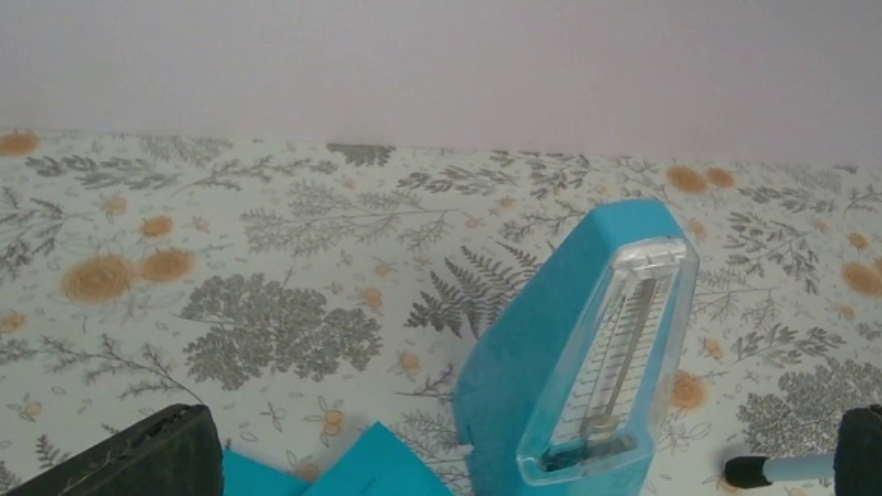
How far must the jaws travel forward to reach the level of the metronome at (560, 399) (centimeters)? No need to be exact. Return JSON.

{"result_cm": 17}

In order to align with the metronome at (560, 399), should the arm translate left or right? Return JSON.

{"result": "right"}

